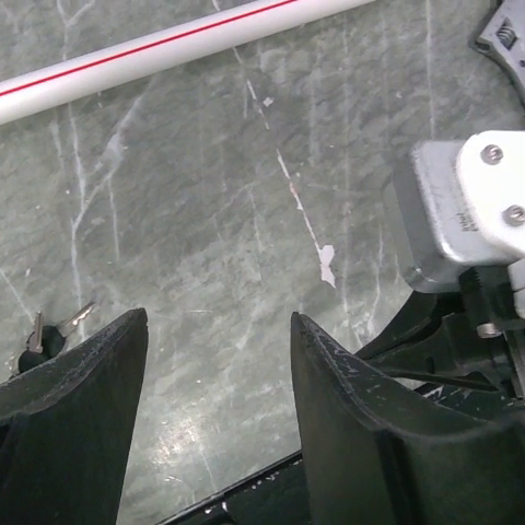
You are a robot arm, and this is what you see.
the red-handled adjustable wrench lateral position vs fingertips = 22 centimeters right.
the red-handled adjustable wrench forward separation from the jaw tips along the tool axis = 31 centimeters.
